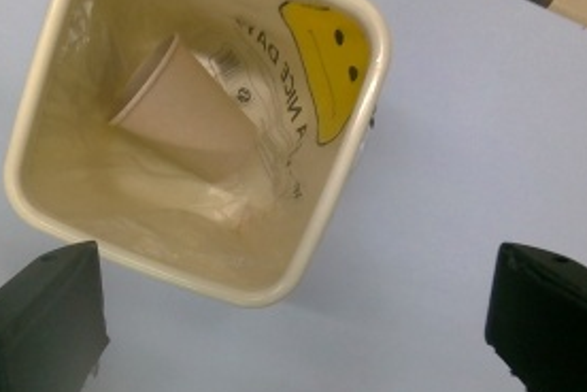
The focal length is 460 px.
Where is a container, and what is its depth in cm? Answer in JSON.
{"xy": [286, 37], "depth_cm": 28.4}
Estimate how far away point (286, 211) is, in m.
0.283
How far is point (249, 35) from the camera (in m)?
0.315
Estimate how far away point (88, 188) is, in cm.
27.9
